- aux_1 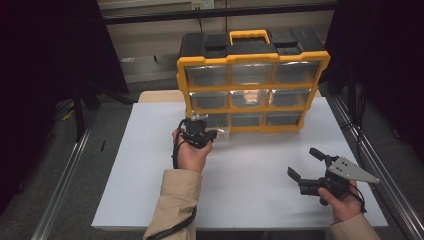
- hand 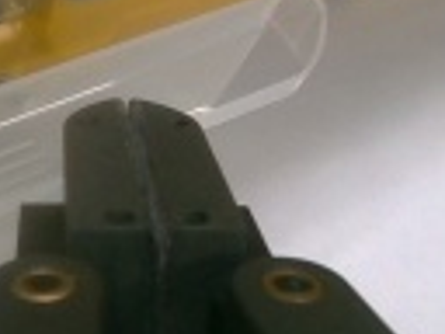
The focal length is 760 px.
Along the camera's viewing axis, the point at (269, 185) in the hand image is 9.3 inches out.
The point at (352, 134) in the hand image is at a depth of 10.2 inches.
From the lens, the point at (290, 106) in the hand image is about 10.1 inches away.
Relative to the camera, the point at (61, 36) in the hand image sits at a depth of 8.1 inches.
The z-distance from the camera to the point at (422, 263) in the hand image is 9.6 inches.
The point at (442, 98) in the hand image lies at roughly 11.1 inches from the camera.
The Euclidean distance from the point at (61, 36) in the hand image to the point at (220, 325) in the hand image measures 5.7 inches.
